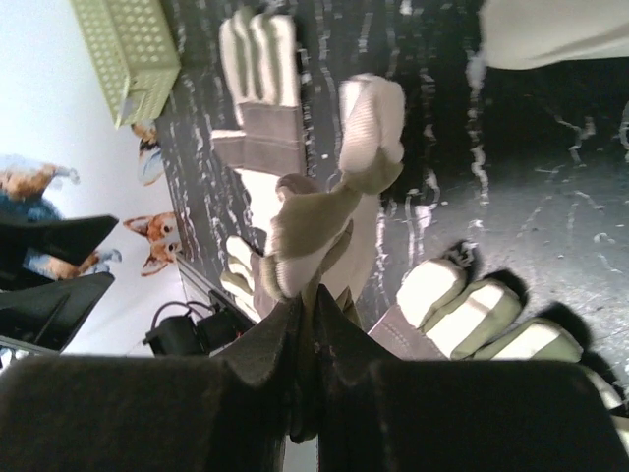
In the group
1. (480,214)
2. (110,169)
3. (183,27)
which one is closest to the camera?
(480,214)

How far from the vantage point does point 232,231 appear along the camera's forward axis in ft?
2.02

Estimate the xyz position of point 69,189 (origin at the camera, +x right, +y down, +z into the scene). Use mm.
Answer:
(-503, -104, 781)

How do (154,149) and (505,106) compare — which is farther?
(154,149)

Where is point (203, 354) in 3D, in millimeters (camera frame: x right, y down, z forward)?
(-190, 195, 657)

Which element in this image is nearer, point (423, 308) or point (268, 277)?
point (268, 277)

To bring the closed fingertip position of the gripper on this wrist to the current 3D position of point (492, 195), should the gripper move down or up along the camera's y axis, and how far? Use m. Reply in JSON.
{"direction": "up", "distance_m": 0.048}

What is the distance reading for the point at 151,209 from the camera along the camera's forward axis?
2.934ft

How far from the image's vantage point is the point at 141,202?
876 mm

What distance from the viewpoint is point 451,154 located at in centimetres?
26.0

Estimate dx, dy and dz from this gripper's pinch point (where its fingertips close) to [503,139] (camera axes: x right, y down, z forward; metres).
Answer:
(0.115, -0.080, 0.080)

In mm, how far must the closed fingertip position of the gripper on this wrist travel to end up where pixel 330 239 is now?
22

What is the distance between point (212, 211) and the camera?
2.170 ft

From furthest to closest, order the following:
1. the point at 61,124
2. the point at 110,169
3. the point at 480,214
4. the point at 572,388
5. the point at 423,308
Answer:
the point at 110,169 → the point at 61,124 → the point at 423,308 → the point at 480,214 → the point at 572,388

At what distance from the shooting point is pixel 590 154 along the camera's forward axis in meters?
0.20

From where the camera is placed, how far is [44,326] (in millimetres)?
324

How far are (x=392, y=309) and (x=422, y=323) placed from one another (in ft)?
0.12

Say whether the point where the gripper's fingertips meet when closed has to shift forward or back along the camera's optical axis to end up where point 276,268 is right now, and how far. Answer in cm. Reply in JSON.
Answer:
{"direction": "back", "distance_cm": 1.9}

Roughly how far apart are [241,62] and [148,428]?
0.45 metres

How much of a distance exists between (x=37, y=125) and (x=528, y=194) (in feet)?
2.76

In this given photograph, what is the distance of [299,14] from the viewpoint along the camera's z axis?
0.34 m

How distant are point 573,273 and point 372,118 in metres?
0.17

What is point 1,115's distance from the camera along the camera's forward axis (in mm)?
688

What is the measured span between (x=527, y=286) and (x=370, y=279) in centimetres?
15.1

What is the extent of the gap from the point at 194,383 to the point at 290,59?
367 millimetres

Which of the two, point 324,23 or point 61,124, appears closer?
point 324,23

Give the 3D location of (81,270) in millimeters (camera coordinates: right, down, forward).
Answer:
(-508, 66, 829)
